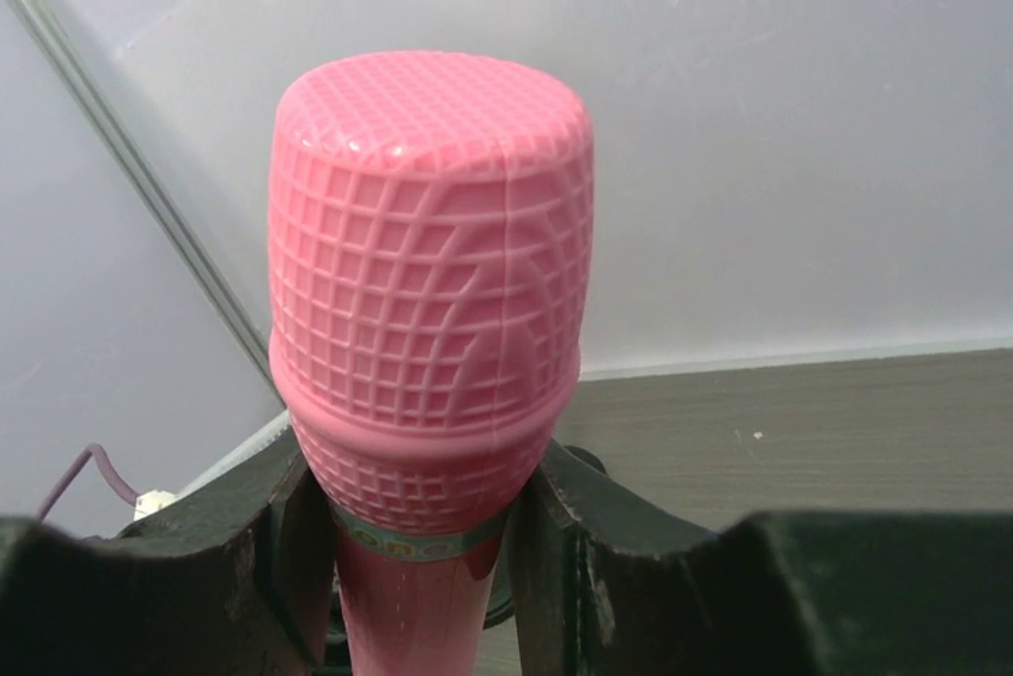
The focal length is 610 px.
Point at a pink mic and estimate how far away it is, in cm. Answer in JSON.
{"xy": [431, 186], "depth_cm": 6.0}
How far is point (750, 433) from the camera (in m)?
0.578
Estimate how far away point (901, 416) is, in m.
0.521
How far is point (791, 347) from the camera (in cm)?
66.0
